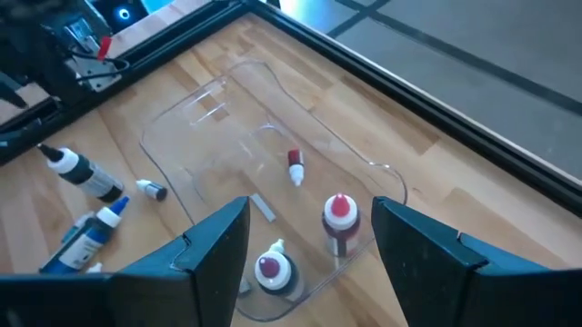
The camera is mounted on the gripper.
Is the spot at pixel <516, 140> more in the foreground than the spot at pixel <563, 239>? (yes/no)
no
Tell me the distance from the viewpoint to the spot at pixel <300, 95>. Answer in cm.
45.9
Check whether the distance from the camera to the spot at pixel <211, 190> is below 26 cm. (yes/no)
no
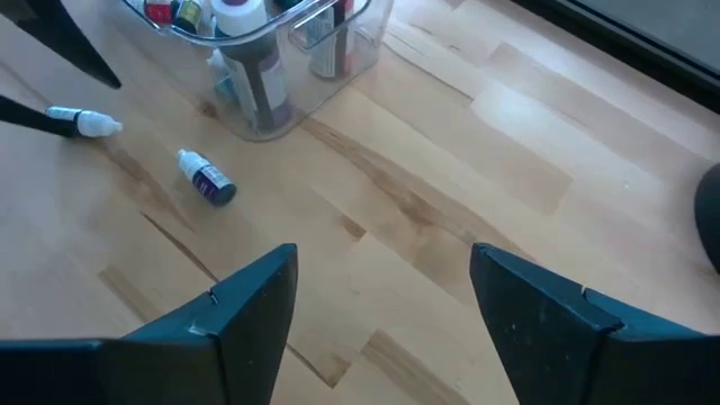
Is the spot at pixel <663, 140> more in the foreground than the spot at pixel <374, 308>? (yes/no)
no
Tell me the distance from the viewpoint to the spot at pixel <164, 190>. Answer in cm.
25.1
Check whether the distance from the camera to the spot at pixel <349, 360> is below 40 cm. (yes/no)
yes
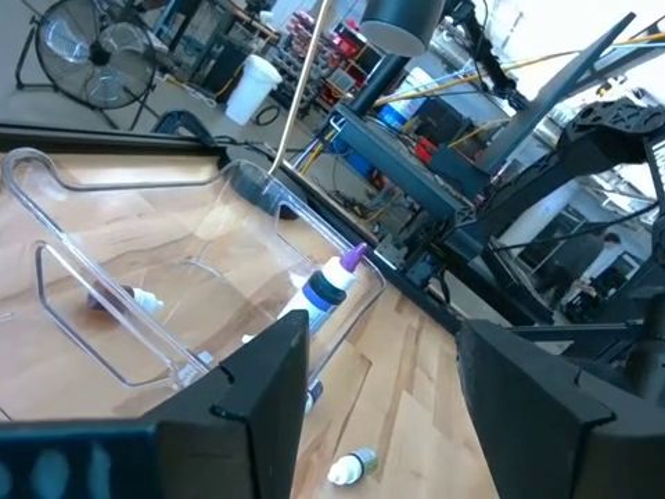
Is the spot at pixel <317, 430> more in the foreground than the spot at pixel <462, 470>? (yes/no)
yes
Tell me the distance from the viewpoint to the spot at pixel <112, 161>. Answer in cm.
49.7
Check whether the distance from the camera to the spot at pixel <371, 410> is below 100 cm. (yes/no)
yes
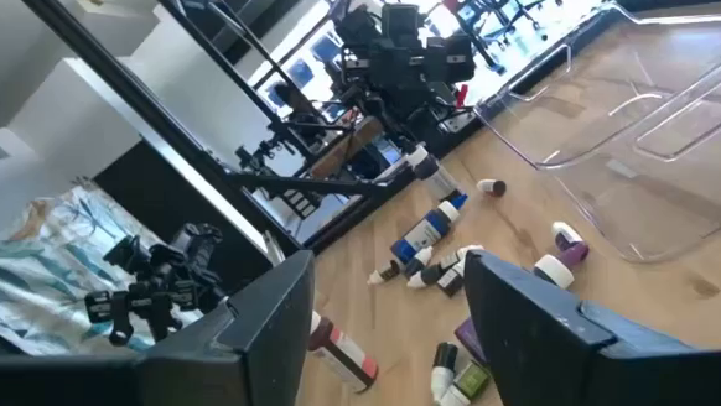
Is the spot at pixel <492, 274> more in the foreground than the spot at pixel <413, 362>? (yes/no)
yes
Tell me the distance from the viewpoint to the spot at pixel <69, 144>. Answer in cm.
293.6
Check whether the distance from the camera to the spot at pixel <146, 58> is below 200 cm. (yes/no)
no
